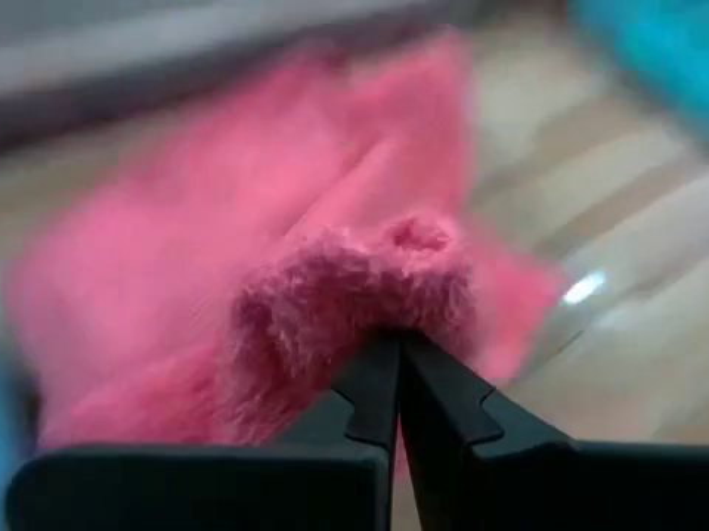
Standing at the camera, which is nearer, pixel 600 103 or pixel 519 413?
pixel 519 413

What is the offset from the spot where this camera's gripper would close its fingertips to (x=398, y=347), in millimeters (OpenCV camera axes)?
(-2, -4, -17)

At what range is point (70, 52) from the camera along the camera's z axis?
0.629ft

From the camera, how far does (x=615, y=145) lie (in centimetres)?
27.6

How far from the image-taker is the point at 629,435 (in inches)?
8.62

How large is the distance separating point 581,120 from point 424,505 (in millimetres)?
259

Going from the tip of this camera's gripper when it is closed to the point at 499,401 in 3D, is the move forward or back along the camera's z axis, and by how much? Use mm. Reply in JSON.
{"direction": "back", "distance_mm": 39}

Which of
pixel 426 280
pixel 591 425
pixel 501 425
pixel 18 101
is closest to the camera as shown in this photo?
pixel 501 425

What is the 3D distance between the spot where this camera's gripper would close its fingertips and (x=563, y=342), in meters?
0.15

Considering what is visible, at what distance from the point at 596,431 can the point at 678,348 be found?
2.82 inches

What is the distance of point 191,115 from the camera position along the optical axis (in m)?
0.21

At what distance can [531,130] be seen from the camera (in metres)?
0.26

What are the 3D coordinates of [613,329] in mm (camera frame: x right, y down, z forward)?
(129, 32, 235)

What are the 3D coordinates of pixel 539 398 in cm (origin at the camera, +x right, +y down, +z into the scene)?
(8.3, 6.0, 21.2)

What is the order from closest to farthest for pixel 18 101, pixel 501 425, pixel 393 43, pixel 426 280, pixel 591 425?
1. pixel 501 425
2. pixel 426 280
3. pixel 18 101
4. pixel 591 425
5. pixel 393 43

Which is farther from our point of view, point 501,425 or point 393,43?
point 393,43

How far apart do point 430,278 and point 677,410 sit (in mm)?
208

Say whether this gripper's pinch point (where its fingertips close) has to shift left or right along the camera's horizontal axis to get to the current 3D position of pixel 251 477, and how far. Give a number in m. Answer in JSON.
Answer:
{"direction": "left", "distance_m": 0.018}

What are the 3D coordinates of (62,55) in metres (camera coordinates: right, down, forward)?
(-0.116, -0.084, 0.190)

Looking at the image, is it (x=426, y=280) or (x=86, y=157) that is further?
(x=86, y=157)

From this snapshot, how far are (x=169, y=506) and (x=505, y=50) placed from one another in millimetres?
296

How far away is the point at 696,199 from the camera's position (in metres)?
0.28

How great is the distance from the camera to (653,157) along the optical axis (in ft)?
0.93

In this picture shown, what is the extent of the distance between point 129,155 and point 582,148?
0.766 feet

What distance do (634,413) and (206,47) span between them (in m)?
0.26

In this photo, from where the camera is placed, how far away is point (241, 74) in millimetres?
215

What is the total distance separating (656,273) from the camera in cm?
25.5
